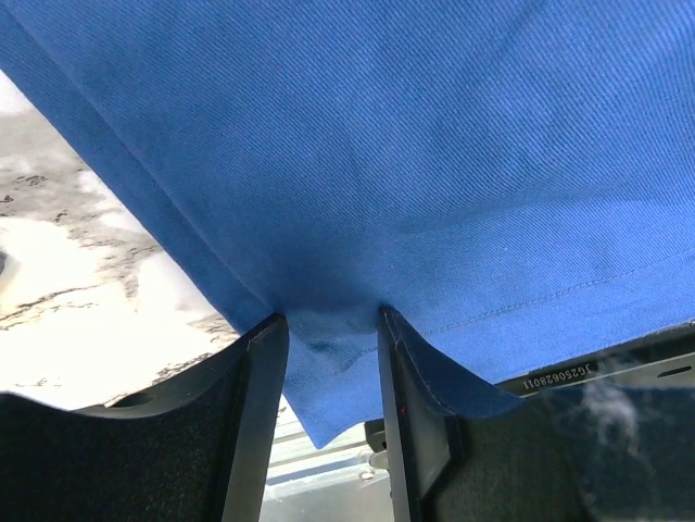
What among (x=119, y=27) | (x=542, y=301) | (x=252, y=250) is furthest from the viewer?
(x=542, y=301)

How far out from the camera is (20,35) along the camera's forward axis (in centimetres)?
7.8

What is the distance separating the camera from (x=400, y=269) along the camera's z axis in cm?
13.1

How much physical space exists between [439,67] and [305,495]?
0.28 m

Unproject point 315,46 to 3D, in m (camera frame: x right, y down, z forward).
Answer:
(-0.007, -0.043, 0.082)

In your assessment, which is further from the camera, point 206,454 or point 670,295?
point 670,295

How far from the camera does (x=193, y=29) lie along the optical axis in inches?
3.11

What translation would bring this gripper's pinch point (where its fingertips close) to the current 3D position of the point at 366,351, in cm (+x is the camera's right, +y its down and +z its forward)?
(1.3, 1.4, 1.4)

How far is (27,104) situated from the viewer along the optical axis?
8.9 cm

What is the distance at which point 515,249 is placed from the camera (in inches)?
5.10

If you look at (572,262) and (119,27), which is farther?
(572,262)

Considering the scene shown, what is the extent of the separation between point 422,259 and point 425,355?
0.126ft

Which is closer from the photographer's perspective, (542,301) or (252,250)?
(252,250)

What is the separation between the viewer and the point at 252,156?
0.10 metres

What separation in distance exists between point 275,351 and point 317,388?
0.06 metres

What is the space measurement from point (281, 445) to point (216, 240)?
153mm

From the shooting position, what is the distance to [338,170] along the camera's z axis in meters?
0.10

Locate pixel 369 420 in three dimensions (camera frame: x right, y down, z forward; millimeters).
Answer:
(9, 73, 201)

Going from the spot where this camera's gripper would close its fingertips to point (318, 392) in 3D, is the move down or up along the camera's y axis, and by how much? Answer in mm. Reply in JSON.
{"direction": "down", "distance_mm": 34}

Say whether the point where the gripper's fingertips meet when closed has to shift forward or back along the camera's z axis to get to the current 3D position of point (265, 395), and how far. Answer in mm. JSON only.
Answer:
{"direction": "back", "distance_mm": 36}

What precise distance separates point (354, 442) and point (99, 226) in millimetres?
178

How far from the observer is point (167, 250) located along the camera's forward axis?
0.12 metres

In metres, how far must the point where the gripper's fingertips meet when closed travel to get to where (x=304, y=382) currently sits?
0.04

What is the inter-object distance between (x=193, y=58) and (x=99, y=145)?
0.03 metres

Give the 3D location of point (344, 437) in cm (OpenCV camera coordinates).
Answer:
(-0.4, 9.3, 23.1)

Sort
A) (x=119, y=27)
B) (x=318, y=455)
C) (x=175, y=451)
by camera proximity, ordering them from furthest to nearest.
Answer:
(x=318, y=455), (x=119, y=27), (x=175, y=451)

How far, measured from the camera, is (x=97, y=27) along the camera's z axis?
0.08 metres
